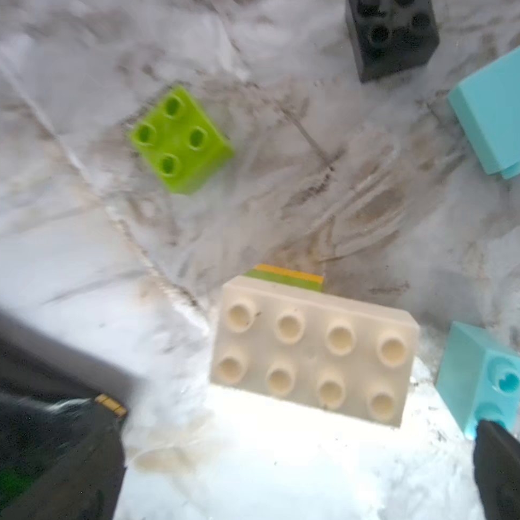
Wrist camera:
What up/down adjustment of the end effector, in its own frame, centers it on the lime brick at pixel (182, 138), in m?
0.054 meters up.
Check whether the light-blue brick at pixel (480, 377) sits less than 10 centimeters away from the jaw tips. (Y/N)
Y.
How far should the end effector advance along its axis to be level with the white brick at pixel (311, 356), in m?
0.023 meters.
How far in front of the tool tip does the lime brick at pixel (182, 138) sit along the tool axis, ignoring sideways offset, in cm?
9.2 centimeters.
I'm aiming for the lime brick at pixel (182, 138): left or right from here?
Left.
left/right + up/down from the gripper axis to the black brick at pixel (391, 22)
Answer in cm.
3.5 centimeters to the right, 9.6 centimeters up.
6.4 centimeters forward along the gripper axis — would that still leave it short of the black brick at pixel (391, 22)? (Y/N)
Y.
